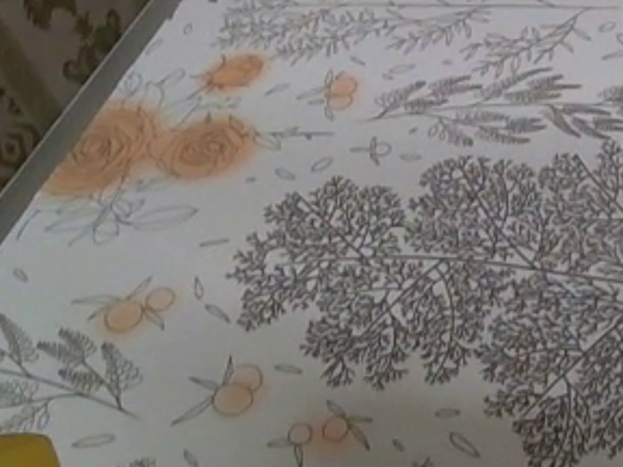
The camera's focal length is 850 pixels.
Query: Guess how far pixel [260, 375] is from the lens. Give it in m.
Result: 0.238 m
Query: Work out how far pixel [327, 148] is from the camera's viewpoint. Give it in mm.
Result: 286 mm
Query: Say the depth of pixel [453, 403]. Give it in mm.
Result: 216 mm
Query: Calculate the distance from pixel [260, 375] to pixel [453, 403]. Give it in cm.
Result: 5.4 cm
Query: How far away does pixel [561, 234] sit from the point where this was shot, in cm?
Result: 23.8 cm
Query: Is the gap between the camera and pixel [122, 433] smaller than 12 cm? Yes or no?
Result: No
